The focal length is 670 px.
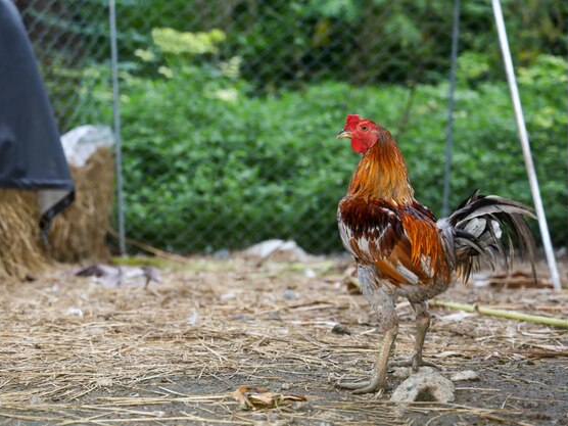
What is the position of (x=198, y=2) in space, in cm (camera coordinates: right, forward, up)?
(-93, 737, 231)

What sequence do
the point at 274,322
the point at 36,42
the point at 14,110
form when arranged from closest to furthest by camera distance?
the point at 274,322 < the point at 14,110 < the point at 36,42

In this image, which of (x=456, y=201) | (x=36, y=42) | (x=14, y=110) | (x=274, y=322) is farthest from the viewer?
(x=456, y=201)

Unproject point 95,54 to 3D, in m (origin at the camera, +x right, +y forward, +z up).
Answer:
(-1.75, 6.21, 1.47)

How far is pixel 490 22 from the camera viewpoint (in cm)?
797

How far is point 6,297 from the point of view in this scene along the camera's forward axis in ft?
12.2

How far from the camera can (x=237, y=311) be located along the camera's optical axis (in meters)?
3.58

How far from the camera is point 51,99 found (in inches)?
213

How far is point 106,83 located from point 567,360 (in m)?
4.79

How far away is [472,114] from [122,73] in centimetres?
347

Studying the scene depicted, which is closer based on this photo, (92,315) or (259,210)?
(92,315)

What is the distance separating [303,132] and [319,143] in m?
0.21

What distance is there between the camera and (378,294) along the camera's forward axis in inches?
93.7

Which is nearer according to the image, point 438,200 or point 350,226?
point 350,226

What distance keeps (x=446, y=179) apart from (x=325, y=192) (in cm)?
108

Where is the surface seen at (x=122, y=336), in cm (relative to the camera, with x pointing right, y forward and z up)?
(-71, 295, -54)

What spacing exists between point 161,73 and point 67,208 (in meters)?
2.14

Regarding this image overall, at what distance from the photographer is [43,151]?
4.07 meters

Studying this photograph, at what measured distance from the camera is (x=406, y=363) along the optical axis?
2567mm

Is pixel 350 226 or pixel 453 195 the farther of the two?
pixel 453 195

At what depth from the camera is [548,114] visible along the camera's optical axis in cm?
621

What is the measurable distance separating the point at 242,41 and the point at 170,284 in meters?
3.46

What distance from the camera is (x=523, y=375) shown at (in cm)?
244
